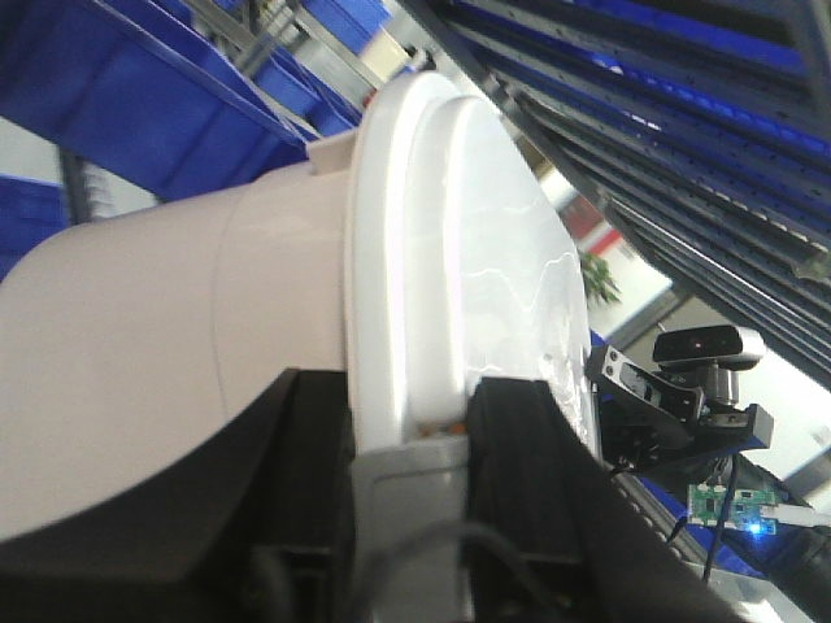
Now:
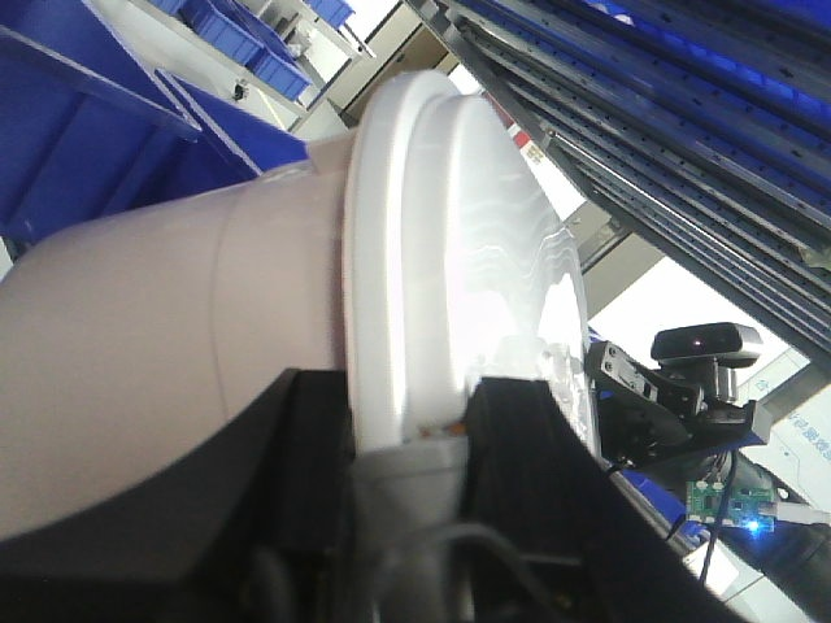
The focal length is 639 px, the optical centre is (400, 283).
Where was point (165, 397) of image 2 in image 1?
[120, 244]
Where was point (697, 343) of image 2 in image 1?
on the gripper
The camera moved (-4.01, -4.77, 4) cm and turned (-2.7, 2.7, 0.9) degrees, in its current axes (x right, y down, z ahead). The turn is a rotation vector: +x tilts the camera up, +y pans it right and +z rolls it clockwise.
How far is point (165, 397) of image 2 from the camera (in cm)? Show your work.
Match in image 1: (120, 244)
Lens distortion: small
With the camera's turn undone = (120, 244) rotated by (2.7, -2.7, -0.9) degrees = (81, 217)
Parallax in y = 217 - 397 = -180 px
Pixels from centre = 217 - 283 = -66 px
Depth = (focal length * move down - pixels from centre * move ahead) / parallax = (639 * (-4.77) - (-66) * 4) / (-180) = (-3048.03 - (-264)) / (-180) = -2784.03 / (-180) = 15.5 cm
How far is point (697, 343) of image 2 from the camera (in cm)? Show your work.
Match in image 1: it moves with the camera, so can't triangulate
Depth by eye ~ 44.8 cm
